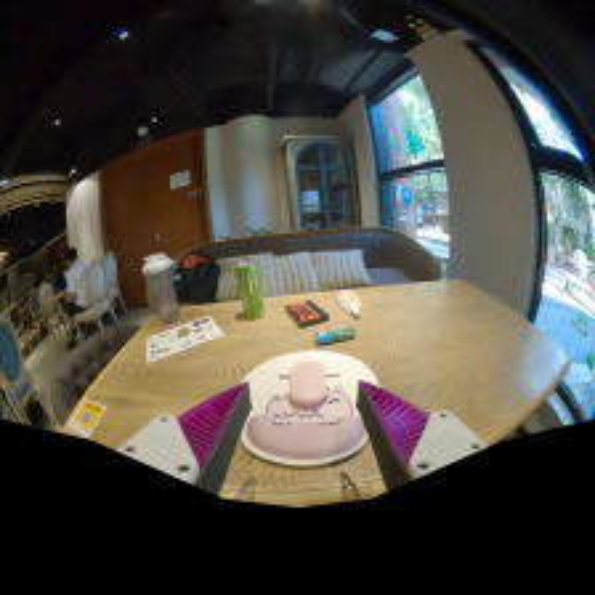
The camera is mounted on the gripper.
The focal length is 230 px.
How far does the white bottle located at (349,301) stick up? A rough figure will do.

20 mm

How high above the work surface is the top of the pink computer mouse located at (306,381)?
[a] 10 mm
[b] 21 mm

b

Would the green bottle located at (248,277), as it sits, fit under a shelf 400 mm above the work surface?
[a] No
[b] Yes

b

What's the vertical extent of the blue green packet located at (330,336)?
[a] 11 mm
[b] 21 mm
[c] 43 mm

b

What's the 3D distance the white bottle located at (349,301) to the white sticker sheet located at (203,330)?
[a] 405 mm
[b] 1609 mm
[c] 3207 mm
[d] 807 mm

a

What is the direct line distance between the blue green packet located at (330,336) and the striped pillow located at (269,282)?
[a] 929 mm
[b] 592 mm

a

